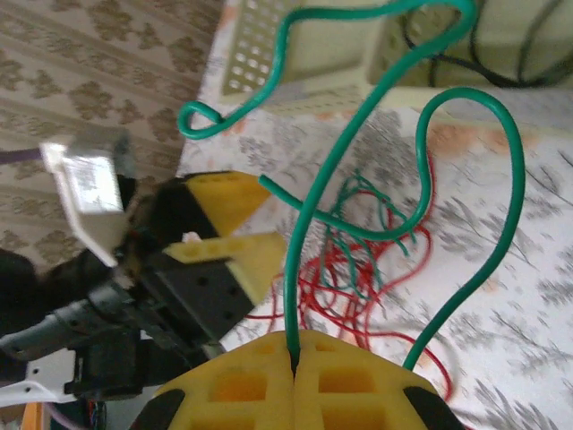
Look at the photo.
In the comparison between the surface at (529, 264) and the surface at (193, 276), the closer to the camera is the surface at (193, 276).
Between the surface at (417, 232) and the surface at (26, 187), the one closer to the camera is the surface at (417, 232).
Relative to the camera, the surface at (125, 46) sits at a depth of 61.6 cm.
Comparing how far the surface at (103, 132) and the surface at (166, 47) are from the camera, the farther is the surface at (166, 47).
